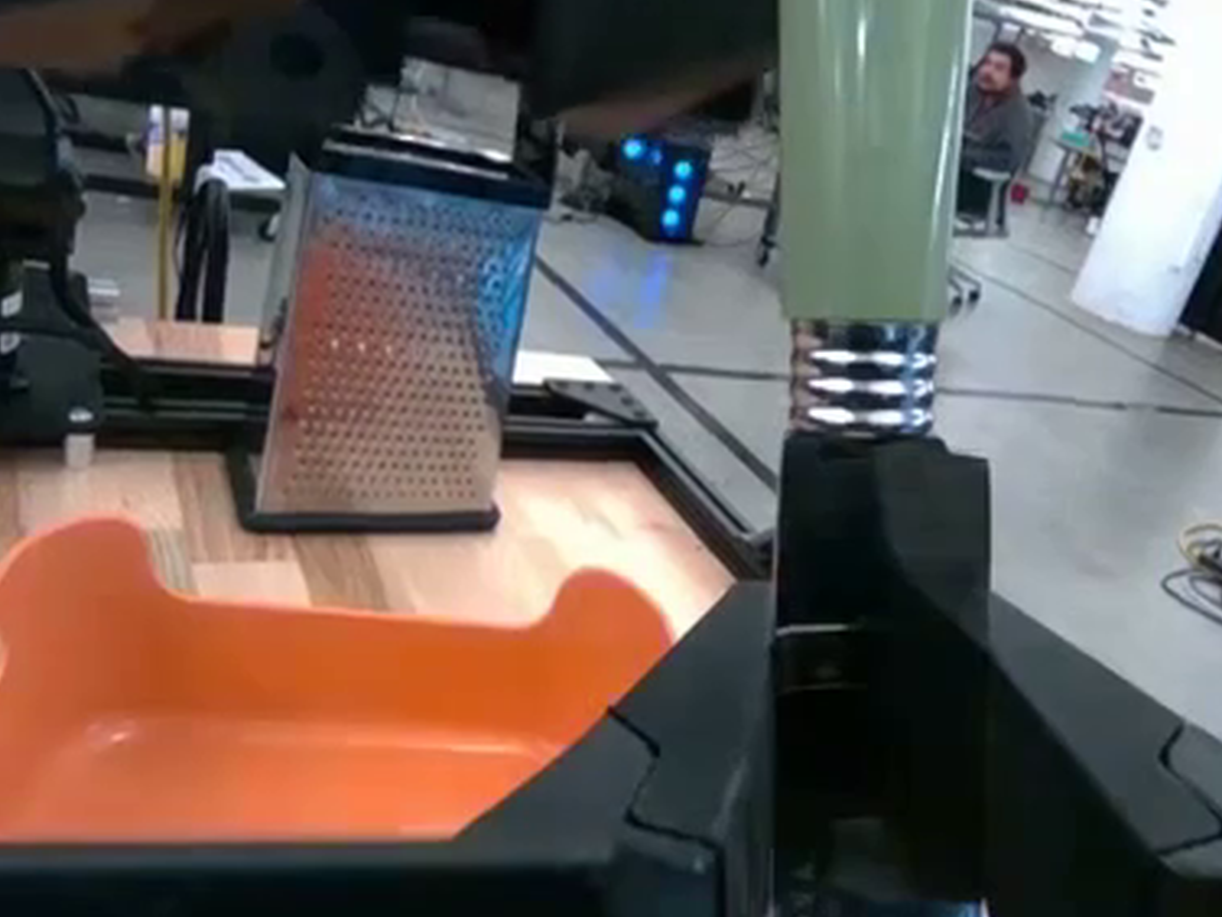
How wide is the metal grater at pixel (391, 333), so I know how far to open the claw?
0.111m
In the real world, how long is the metal grater at pixel (391, 333)?
0.187m
nearer the camera? the pale green handle at pixel (882, 86) or the metal grater at pixel (391, 333)
the pale green handle
